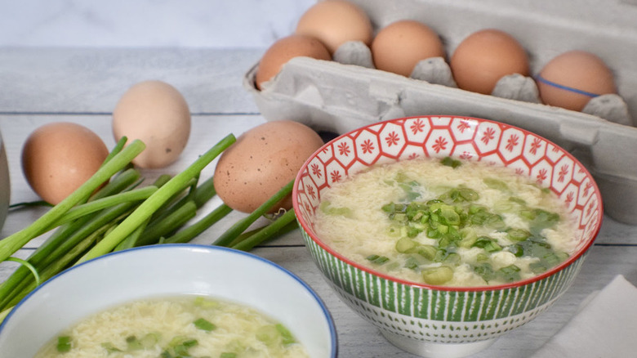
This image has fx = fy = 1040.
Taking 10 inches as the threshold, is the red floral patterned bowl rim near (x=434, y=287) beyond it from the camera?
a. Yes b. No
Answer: a.
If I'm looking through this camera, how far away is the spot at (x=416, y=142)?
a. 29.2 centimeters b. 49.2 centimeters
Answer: b.
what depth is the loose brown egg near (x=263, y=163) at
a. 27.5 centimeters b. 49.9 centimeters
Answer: b.
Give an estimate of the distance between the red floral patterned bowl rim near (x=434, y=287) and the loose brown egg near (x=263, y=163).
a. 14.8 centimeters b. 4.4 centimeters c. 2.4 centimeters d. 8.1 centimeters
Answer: a.
